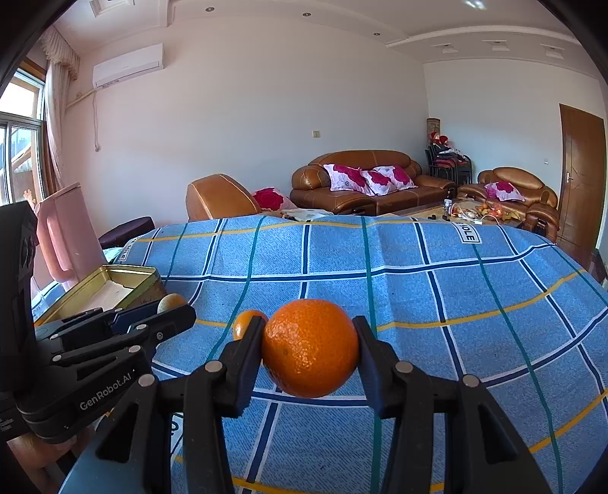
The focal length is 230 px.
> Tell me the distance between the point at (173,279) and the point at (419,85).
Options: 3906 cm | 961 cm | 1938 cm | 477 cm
477 cm
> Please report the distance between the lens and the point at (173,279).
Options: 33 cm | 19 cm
33 cm
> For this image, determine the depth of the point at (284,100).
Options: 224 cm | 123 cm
224 cm
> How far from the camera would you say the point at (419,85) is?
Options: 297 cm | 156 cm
297 cm
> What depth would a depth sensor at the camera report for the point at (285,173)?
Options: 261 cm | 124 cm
261 cm
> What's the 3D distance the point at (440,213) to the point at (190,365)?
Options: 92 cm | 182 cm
182 cm
